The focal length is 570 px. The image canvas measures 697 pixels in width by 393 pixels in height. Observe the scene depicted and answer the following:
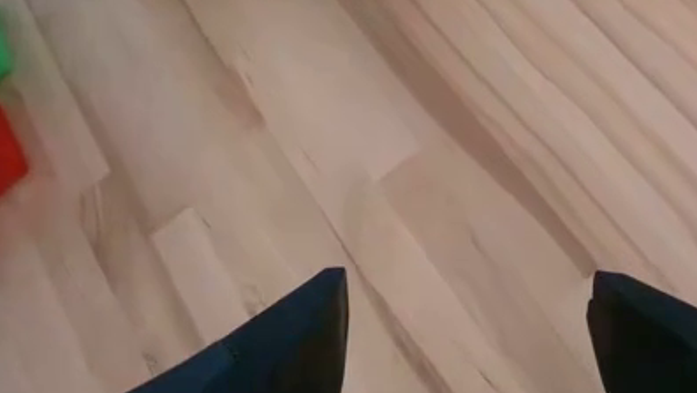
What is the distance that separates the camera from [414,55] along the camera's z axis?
45.8cm

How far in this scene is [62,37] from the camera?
594 millimetres

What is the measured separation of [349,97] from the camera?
0.468 metres

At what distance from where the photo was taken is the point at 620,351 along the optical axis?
8.8cm

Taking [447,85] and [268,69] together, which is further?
[268,69]

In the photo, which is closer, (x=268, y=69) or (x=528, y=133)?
(x=528, y=133)

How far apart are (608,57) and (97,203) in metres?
0.442

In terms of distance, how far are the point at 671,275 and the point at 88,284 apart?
456mm

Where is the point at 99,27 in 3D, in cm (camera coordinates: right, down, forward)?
(-23.8, -16.4, 58.2)

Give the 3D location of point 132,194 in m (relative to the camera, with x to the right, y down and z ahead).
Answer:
(-0.183, -0.002, 0.517)

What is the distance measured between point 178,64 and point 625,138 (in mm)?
389

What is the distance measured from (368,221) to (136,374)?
0.219 metres

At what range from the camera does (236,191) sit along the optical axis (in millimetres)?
482

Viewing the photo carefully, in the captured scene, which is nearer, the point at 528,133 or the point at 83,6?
the point at 528,133

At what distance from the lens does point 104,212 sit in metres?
0.522

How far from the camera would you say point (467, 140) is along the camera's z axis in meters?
0.425

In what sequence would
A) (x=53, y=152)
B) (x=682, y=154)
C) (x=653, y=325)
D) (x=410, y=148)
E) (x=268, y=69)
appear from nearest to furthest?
(x=653, y=325)
(x=682, y=154)
(x=410, y=148)
(x=268, y=69)
(x=53, y=152)

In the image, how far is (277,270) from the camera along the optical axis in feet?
1.479

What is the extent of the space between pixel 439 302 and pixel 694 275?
172mm

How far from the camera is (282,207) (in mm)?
463

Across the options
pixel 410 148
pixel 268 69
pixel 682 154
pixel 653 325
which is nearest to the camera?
pixel 653 325

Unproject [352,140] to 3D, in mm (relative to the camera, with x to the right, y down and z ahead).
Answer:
(5, -45, 457)

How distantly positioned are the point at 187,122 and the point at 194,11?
0.364 ft
